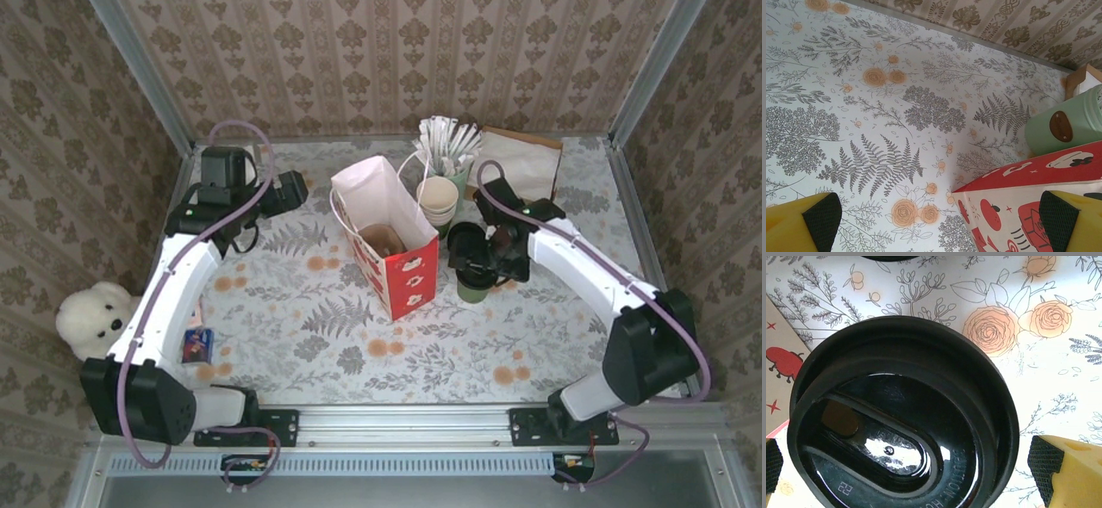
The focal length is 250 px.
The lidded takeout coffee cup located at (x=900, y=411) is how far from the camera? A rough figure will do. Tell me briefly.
About 9 cm from the camera.
